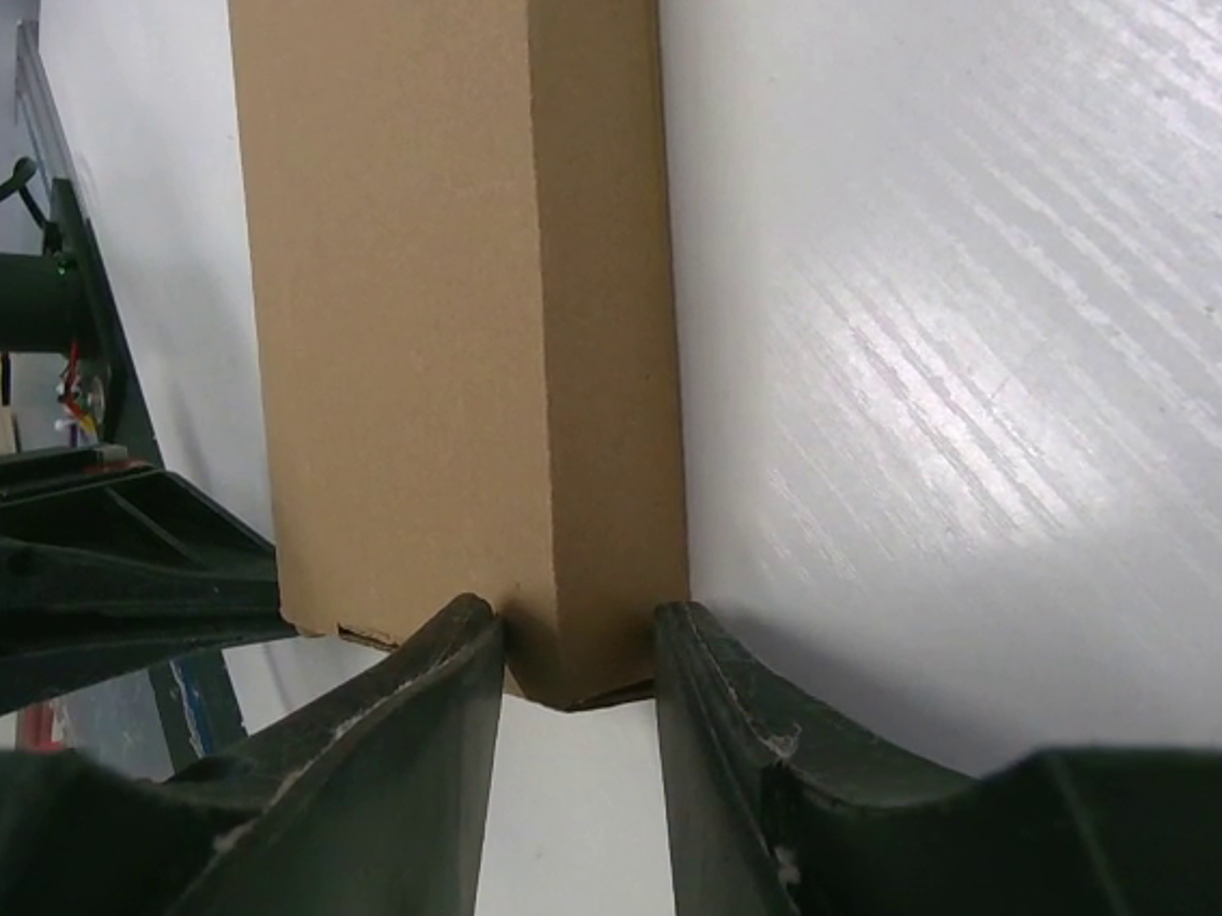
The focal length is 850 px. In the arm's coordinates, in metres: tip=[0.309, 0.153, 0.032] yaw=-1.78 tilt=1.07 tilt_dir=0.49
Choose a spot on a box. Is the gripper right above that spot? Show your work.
Box: at (455, 156)
Where the gripper would land: (577, 612)
Offset right in the picture ≈ -0.025 m
Offset up in the picture ≈ 0.081 m
Picture right, in the arm's axes = (cos(yaw), sin(yaw)) = (cos(-1.78), sin(-1.78)) = (-0.208, -0.978)
Picture up, in the arm's axes = (-sin(yaw), cos(yaw)) = (0.978, -0.208)
Move = offset right · picture right + offset up · picture up = -0.025 · (-0.208, -0.978) + 0.081 · (0.978, -0.208) = (0.084, 0.008) m
Target = tip + move = (0.309, 0.153) + (0.084, 0.008) = (0.393, 0.161) m
Distance to move = √(0.084² + 0.008²) = 0.084 m
Lined up (within 0.02 m)? 0.084 ≥ 0.02, so no
